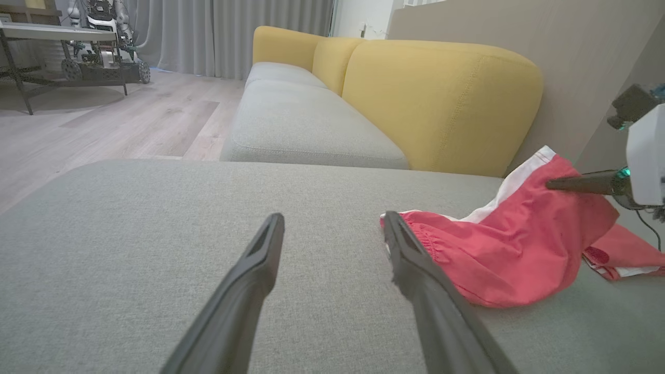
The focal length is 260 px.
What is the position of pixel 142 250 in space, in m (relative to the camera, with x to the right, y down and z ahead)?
(-0.203, 0.076, 0.269)

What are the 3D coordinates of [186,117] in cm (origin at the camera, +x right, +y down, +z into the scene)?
(-103.4, -44.6, 181.2)

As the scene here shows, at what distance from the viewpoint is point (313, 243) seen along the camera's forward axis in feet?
1.033

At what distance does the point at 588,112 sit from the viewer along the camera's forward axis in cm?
65.1

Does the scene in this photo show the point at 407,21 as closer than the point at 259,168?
No

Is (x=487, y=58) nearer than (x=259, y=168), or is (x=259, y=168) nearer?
(x=259, y=168)

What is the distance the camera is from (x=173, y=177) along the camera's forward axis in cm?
40.9

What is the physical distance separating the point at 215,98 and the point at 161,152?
1313 mm

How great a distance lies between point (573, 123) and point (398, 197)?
2.095 feet

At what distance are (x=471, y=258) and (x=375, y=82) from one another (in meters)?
1.080

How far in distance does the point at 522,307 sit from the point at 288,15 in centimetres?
402.0

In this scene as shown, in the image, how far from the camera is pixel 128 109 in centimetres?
178.9

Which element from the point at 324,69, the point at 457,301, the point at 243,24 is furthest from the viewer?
the point at 243,24

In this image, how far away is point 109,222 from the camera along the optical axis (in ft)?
0.985

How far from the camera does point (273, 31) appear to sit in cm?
263.9

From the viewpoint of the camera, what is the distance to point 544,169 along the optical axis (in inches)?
13.19

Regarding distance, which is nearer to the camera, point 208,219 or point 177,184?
point 208,219

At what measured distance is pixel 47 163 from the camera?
1044mm

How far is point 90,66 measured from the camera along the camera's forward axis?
214.3 cm

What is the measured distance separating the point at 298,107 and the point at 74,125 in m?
1.436

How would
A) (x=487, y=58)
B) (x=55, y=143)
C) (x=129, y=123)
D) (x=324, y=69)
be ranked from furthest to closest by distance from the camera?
(x=324, y=69), (x=129, y=123), (x=55, y=143), (x=487, y=58)

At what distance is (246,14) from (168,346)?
4000mm

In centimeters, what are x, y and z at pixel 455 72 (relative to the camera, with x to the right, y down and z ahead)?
(35.6, -30.5, 71.7)
